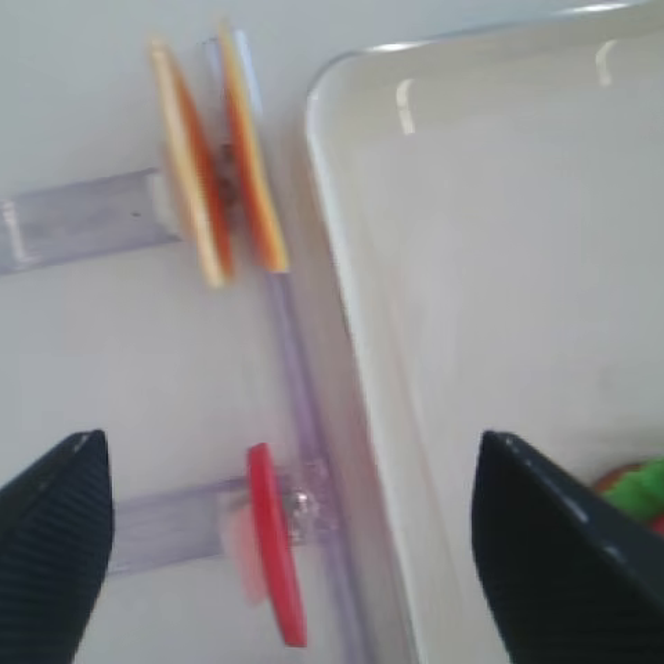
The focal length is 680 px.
Relative to the jaws, the side-to-side position of the spare tomato slice seen at (x=273, y=554) is 0.2 inches to the left.
Seen from the hand camera, aiming at the spare tomato slice seen at (x=273, y=554) calls for a shift down.
The along-axis distance from the fingertips to the spare tomato slice seen at (x=273, y=554) works out to 3.5 inches.
